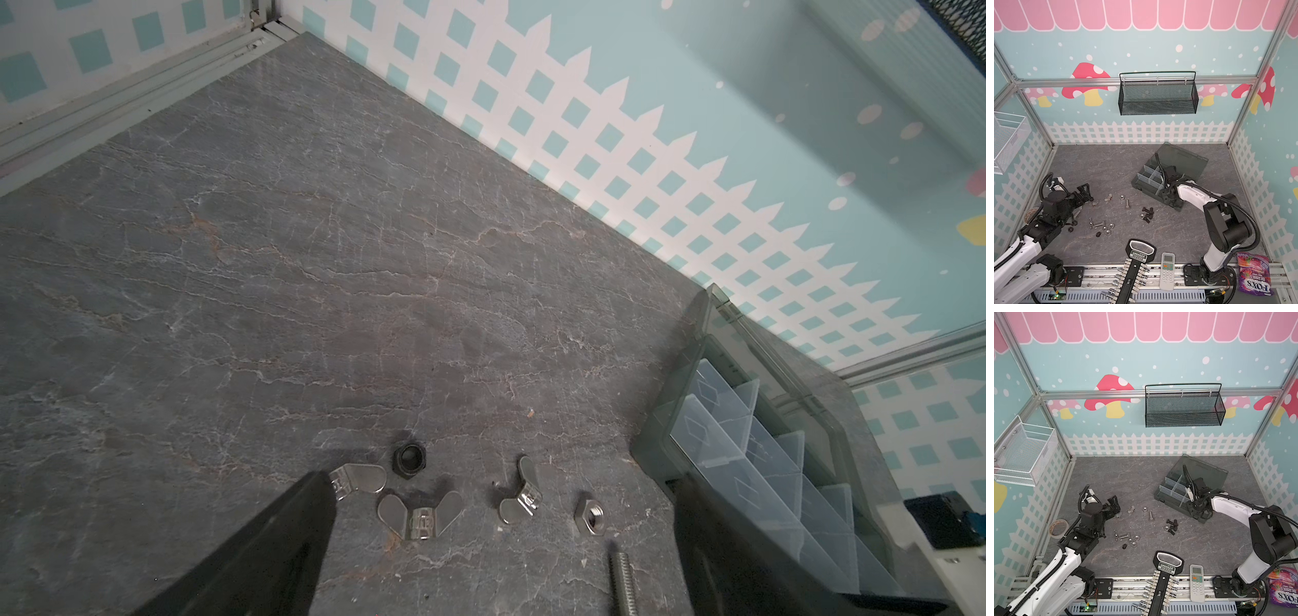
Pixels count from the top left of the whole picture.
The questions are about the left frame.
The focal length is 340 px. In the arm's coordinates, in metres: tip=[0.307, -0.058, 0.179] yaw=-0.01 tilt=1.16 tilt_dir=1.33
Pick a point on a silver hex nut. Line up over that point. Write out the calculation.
Silver hex nut: pixel (591, 513)
Going straight down, the gripper lands at: (369, 539)
Error right in the image ~ 0.173 m
Error up in the image ~ 0.019 m
Image right, in the arm's axes = (cos(yaw), sin(yaw)) = (cos(-0.01), sin(-0.01)) = (1.000, -0.010)
Image up, in the arm's axes = (-sin(yaw), cos(yaw)) = (0.010, 1.000)
Move = error right * image right + error up * image up = 0.173 * (1.000, -0.010) + 0.019 * (0.010, 1.000) = (0.173, 0.017) m
Goal = tip + move = (0.307, -0.058) + (0.173, 0.017) = (0.480, -0.041) m
Length of the move = sqrt(0.173**2 + 0.017**2) = 0.174 m
Lined up before the move (within 0.02 m)? 0.174 >= 0.02, so no
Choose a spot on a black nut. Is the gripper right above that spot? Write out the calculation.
Black nut: pixel (408, 458)
Going straight down, the gripper lands at: (369, 539)
Error right in the image ~ 0.018 m
Error up in the image ~ 0.045 m
Image right, in the arm's axes = (cos(yaw), sin(yaw)) = (cos(-0.01), sin(-0.01)) = (1.000, -0.010)
Image up, in the arm's axes = (-sin(yaw), cos(yaw)) = (0.010, 1.000)
Move = error right * image right + error up * image up = 0.018 * (1.000, -0.010) + 0.045 * (0.010, 1.000) = (0.018, 0.045) m
Goal = tip + move = (0.307, -0.058) + (0.018, 0.045) = (0.325, -0.013) m
Length of the move = sqrt(0.018**2 + 0.045**2) = 0.048 m
Lined up (within 0.02 m)? 0.048 >= 0.02, so no
